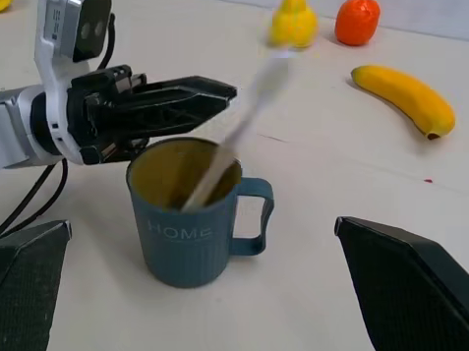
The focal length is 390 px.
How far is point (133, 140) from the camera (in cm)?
26.3
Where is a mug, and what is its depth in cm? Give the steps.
Pixel: (188, 248)
Edges: (137, 223), (271, 193)
Span in the image = sqrt((271 - 137)^2 + (223 - 193)^2) = 137 px
True span: about 9.5 cm
Distance = focal length * true span / span in the image = 390 * 9.5 / 137 = 27.0 cm
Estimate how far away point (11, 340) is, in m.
0.07
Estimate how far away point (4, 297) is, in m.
0.07
